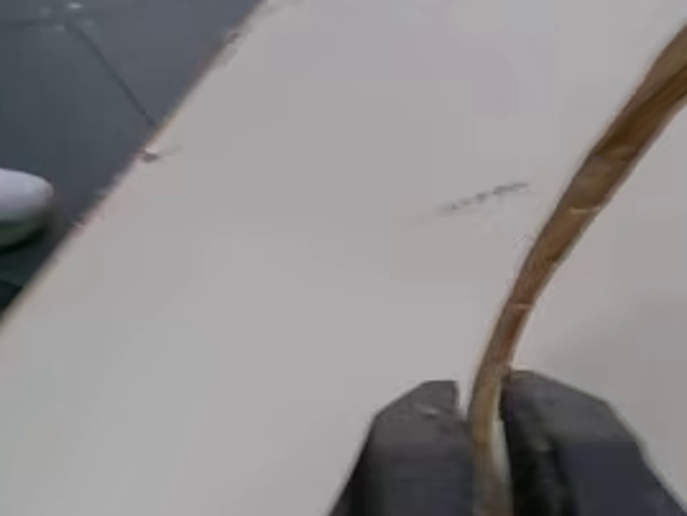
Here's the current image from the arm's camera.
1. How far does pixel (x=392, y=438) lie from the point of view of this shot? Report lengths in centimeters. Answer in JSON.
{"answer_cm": 8.2}
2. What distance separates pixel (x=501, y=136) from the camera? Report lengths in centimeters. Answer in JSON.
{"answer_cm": 15.8}
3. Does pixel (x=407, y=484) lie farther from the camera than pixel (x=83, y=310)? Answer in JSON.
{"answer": false}
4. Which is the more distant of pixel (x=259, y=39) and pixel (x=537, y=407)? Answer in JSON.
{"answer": "pixel (x=259, y=39)"}
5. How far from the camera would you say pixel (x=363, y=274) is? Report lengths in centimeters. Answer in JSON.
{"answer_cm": 13.2}
